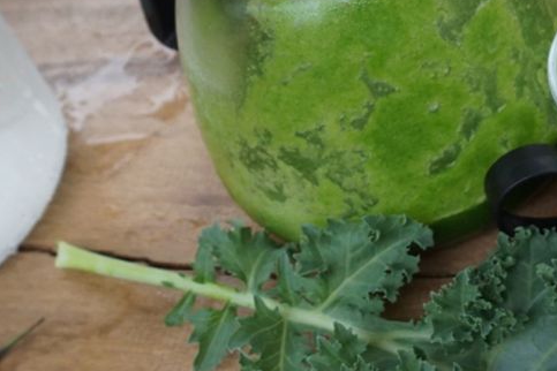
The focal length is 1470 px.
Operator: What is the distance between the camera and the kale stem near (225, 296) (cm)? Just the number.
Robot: 43.0
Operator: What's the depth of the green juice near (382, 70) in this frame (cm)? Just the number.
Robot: 39.4
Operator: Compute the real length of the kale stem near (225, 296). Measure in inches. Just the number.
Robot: 4.6
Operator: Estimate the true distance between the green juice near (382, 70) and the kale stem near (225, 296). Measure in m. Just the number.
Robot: 0.086
